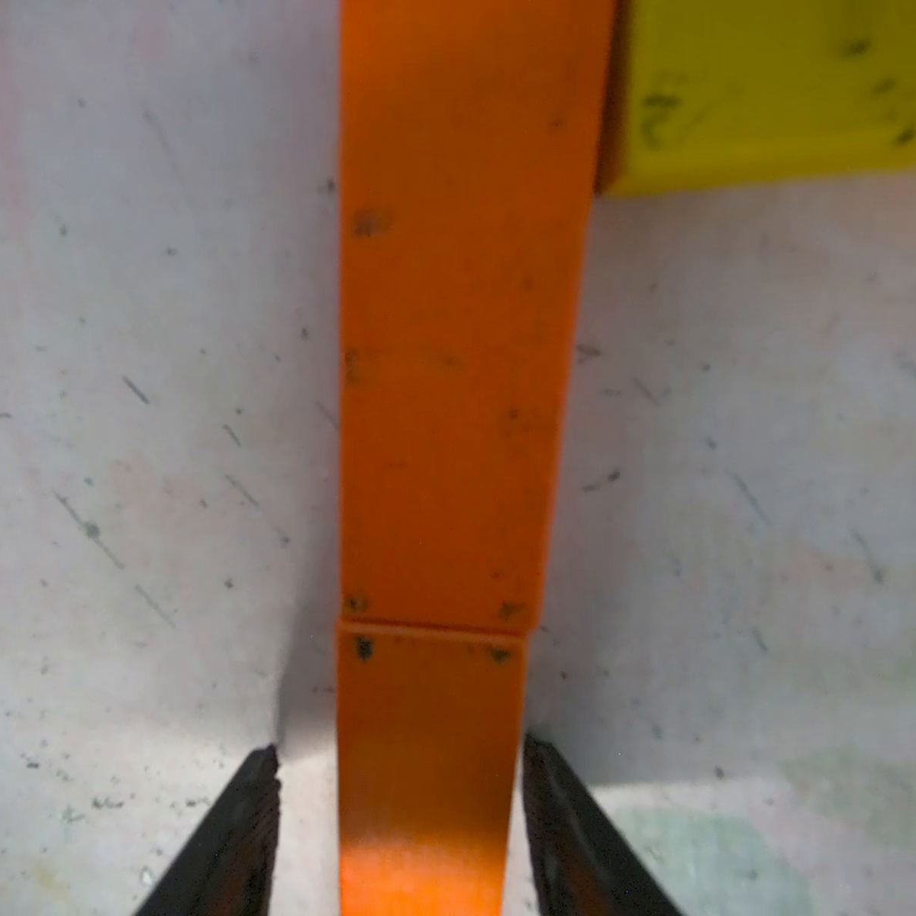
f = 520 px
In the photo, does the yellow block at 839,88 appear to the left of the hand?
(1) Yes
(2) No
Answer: (2)
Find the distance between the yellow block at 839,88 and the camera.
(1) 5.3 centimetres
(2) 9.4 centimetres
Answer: (1)
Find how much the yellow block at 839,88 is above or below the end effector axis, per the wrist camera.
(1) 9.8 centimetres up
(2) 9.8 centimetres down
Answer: (1)
